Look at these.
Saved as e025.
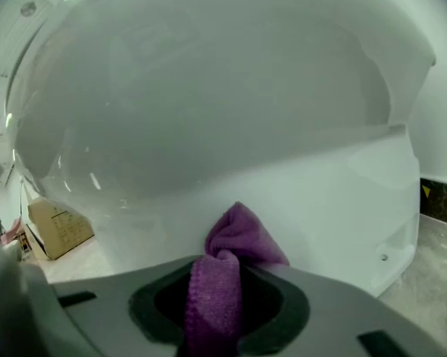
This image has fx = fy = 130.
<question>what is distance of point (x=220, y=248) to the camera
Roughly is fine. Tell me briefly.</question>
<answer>The depth of point (x=220, y=248) is 4 in.</answer>
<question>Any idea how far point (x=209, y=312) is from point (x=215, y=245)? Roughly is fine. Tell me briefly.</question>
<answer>Straight-line distance, point (x=209, y=312) to point (x=215, y=245): 2 in.</answer>
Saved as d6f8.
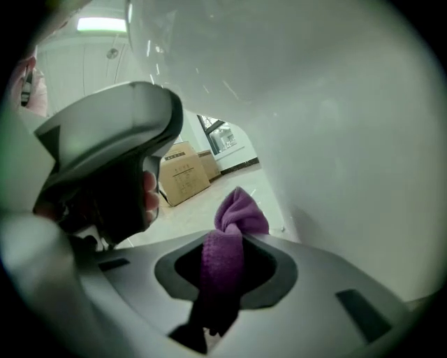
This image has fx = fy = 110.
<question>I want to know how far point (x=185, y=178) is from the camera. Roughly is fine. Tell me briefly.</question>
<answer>Measured from the camera, point (x=185, y=178) is 45 in away.</answer>
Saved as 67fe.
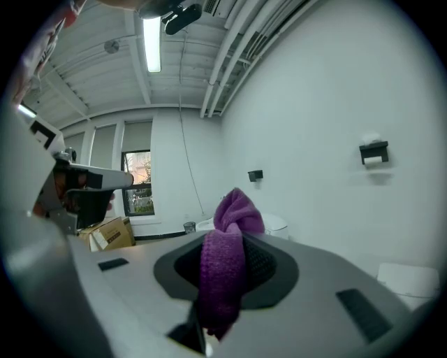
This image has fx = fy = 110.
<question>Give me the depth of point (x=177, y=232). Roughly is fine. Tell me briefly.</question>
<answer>The camera is separated from point (x=177, y=232) by 73 in.</answer>
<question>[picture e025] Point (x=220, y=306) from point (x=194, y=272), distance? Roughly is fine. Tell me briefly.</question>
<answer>From point (x=220, y=306) to point (x=194, y=272) it is 1 in.</answer>
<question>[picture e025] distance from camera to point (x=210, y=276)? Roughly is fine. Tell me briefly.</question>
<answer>The z-distance from the camera to point (x=210, y=276) is 3 in.</answer>
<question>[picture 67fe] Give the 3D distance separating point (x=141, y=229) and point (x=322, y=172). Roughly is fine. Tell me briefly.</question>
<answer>The real-world distance between point (x=141, y=229) and point (x=322, y=172) is approximately 110 in.</answer>
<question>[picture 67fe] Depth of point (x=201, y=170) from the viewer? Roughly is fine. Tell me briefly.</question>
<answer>Point (x=201, y=170) is at a depth of 85 in.</answer>
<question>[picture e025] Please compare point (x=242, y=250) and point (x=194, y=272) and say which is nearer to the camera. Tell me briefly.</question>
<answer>Checking point (x=242, y=250) against point (x=194, y=272), the one with less depth is point (x=194, y=272).</answer>
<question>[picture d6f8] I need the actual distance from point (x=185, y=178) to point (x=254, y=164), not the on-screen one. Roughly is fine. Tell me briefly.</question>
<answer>Taking depth into account, point (x=185, y=178) and point (x=254, y=164) are 43 in apart.</answer>
